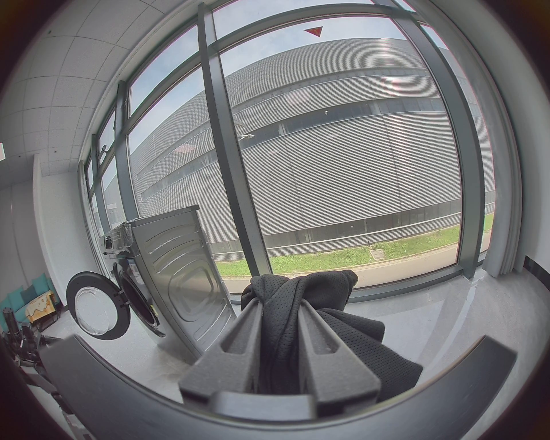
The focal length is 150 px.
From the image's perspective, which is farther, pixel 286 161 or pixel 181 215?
pixel 286 161

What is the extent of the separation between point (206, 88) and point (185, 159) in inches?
21.35

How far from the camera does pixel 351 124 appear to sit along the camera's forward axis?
677 mm

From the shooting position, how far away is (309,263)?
3.126ft

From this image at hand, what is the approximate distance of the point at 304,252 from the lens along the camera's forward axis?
3.098 feet

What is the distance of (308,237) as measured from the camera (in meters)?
0.915

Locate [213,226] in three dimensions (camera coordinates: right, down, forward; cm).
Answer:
(-45.1, 5.6, 105.4)

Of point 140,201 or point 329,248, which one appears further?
point 140,201

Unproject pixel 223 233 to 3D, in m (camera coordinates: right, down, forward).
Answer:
(-0.368, 0.107, 1.040)

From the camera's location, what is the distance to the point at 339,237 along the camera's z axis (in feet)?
2.810

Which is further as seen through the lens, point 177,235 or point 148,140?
point 148,140

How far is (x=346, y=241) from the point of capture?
0.853 m

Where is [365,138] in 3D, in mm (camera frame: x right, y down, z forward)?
(496, -441, 677)

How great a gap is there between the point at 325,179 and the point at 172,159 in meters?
1.214

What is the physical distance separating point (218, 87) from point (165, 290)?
1.167 metres

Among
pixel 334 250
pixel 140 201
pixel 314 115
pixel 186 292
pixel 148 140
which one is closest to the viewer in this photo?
pixel 186 292

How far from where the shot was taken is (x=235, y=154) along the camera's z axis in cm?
84.2

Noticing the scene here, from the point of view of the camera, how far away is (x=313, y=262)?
3.096ft

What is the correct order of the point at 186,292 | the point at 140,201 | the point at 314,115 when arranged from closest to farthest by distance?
the point at 186,292 < the point at 314,115 < the point at 140,201

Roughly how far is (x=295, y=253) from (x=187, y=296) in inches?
26.57

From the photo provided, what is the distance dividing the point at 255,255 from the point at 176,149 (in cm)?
105.4

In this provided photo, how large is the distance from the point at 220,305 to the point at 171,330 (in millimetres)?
318

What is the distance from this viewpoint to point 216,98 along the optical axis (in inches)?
28.16
